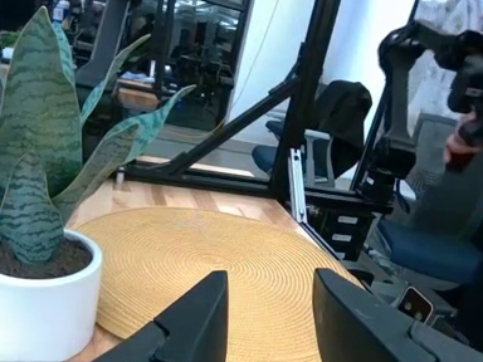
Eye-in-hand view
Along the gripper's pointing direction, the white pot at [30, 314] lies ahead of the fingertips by 14.6 centimetres.
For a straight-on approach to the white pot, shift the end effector 15.5 centimetres to the left and 10.4 centimetres down.
